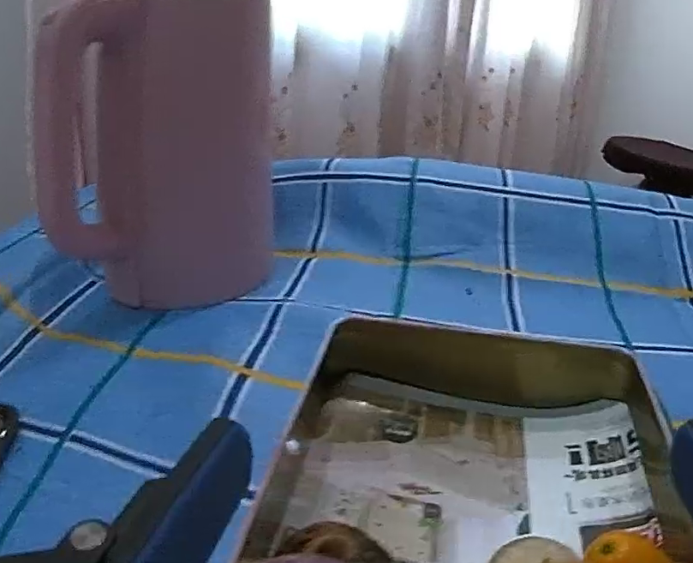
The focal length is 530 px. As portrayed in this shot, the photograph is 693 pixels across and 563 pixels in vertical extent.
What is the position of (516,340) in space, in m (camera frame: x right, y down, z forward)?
(0.081, 0.029, 0.242)

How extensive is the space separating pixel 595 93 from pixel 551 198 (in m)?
2.150

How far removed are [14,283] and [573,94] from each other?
2295mm

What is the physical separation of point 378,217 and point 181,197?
171mm

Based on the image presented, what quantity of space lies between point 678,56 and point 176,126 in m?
2.555

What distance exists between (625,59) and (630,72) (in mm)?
70

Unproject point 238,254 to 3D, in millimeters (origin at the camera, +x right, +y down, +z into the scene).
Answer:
(-76, -19, 362)

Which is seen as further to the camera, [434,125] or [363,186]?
[434,125]

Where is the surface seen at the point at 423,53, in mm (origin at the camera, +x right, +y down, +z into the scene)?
(189, -618, 1317)

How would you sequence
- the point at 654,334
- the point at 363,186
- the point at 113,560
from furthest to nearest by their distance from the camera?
the point at 363,186 > the point at 654,334 > the point at 113,560

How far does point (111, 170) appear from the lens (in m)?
0.309

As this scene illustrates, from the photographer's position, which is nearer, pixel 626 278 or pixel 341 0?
pixel 626 278

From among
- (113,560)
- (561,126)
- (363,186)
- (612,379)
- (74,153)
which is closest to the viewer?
(113,560)

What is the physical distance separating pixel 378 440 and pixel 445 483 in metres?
0.039

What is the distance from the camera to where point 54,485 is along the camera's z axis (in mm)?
202

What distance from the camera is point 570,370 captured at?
240 mm

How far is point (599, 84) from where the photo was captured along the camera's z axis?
213.2 cm

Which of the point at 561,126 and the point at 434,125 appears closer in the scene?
the point at 434,125

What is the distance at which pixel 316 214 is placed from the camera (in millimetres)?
448

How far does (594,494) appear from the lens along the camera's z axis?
200 millimetres

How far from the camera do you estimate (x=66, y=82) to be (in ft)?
0.791

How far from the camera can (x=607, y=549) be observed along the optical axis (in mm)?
140

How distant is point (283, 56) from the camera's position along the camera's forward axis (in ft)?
3.548
